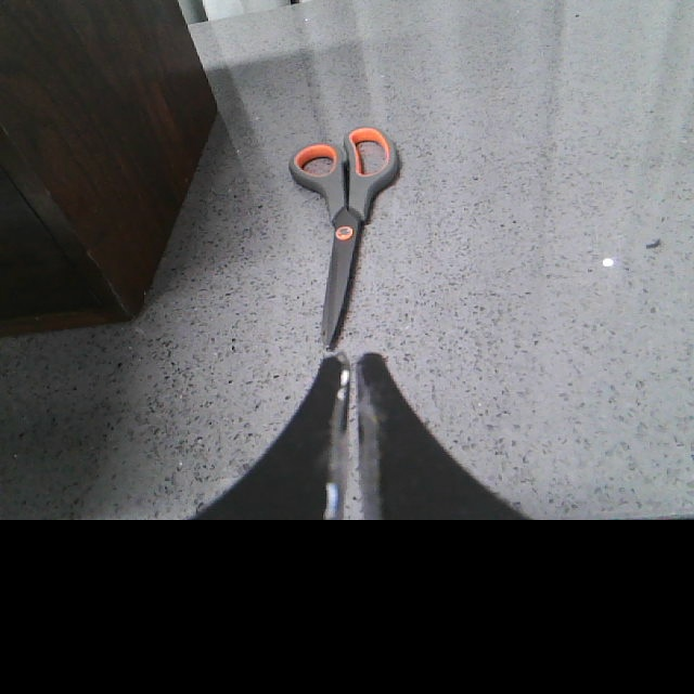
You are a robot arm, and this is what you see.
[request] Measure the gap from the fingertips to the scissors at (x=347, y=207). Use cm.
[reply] 23.5
